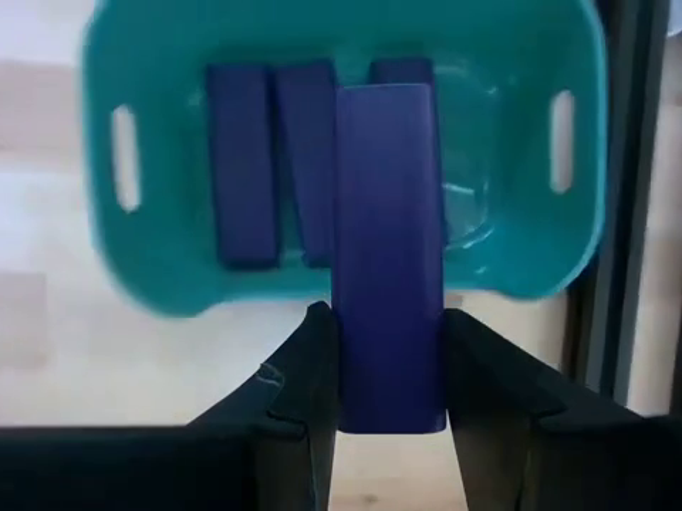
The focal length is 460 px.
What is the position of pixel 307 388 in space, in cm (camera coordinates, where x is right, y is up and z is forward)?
(-0.5, -1.9, 6.7)

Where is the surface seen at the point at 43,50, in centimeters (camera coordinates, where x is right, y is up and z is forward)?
(-12.5, 8.6, 19.5)

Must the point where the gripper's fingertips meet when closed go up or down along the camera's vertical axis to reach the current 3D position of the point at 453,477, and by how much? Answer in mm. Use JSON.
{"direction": "down", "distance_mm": 87}

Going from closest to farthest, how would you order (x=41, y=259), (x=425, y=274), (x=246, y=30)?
(x=425, y=274), (x=246, y=30), (x=41, y=259)

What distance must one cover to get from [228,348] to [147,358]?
0.036 metres

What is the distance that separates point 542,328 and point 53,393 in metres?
0.224

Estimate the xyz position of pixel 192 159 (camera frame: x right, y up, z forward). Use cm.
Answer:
(-6.0, 3.9, 18.9)

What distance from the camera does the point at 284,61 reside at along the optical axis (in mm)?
182

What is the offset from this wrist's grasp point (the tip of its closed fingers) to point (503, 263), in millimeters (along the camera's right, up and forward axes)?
(49, 15, 67)

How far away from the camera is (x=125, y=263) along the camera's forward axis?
14.8 cm

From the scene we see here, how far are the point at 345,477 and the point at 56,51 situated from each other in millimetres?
227

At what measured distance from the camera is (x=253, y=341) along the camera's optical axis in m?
0.209

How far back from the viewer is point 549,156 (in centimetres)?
16.8

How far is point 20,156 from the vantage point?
19.9cm

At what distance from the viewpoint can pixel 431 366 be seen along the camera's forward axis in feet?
0.313

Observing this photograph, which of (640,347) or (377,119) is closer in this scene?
(377,119)

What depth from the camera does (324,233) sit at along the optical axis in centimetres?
18.7

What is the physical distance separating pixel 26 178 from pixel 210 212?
0.273ft

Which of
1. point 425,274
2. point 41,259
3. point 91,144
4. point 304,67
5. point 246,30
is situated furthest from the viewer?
point 41,259

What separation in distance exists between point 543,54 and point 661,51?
0.063 metres

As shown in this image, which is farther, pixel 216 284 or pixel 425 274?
pixel 216 284

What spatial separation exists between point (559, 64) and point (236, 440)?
165 millimetres

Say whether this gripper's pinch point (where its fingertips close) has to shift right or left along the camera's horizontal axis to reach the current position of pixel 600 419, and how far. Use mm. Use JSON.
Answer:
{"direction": "right", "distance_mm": 21}

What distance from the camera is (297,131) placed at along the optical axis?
0.186 meters

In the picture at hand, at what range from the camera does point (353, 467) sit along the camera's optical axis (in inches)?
8.48

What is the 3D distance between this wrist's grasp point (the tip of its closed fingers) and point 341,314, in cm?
1.9
